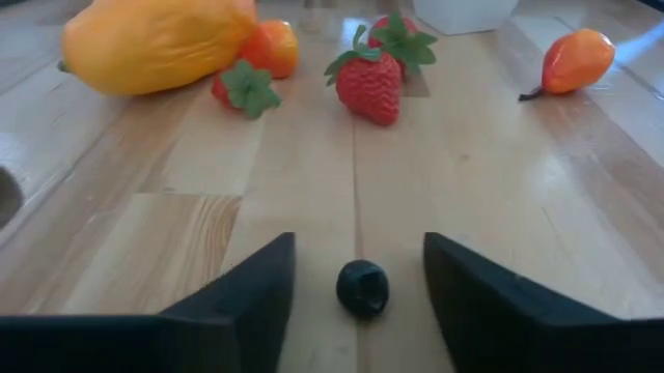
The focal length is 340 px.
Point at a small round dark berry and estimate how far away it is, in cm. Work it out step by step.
Location: (361, 288)
Edge pixels: (340, 273), (386, 304)
Size in the image = √((386 - 340)² + (304 - 273)²) = 55 px
True size ≈ 1.6 cm
Distance = focal length · true size / size in the image = 340 · 1.6 / 55 = 9.9 cm
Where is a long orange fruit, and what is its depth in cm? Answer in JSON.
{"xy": [157, 44], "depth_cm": 16.2}
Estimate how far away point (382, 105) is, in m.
0.16
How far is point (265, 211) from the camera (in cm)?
12.7
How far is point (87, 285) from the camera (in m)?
0.11
